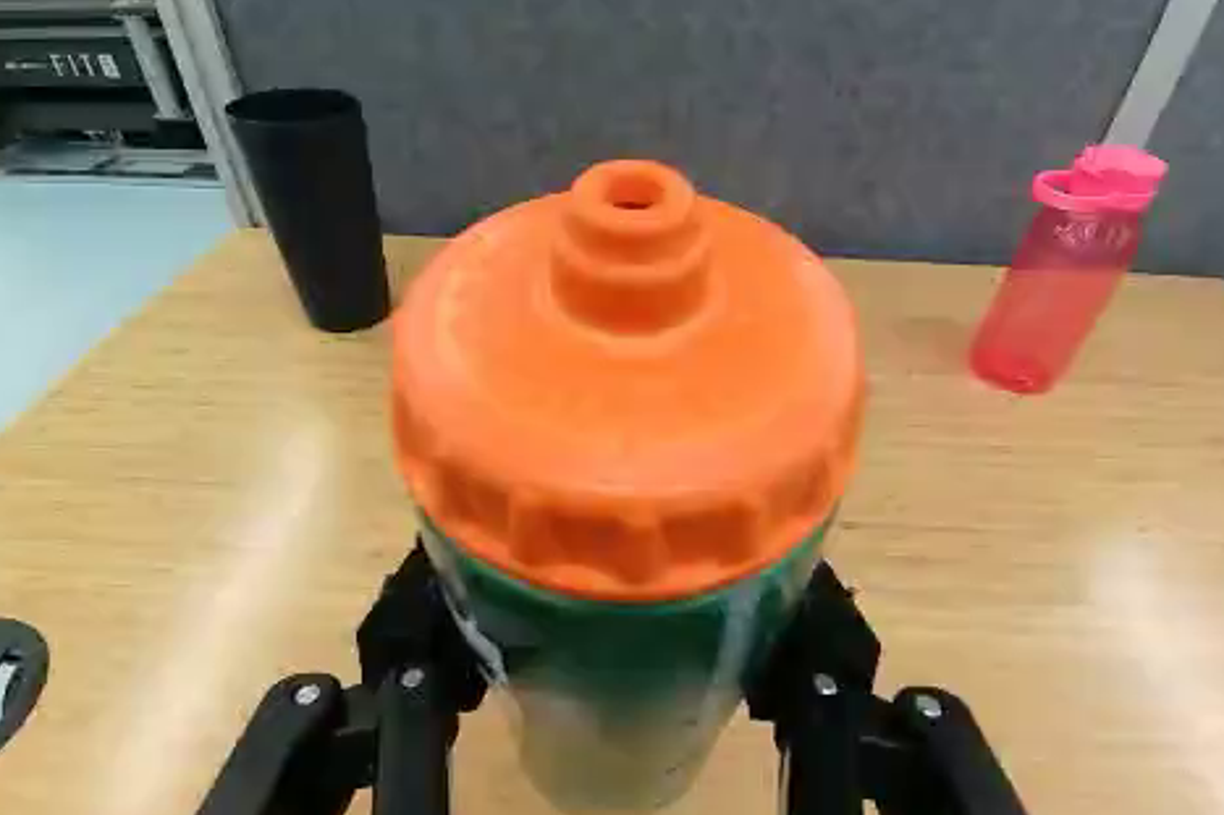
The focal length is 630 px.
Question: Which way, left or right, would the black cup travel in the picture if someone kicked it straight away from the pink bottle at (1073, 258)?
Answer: left

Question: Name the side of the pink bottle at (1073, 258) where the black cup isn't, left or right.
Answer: right

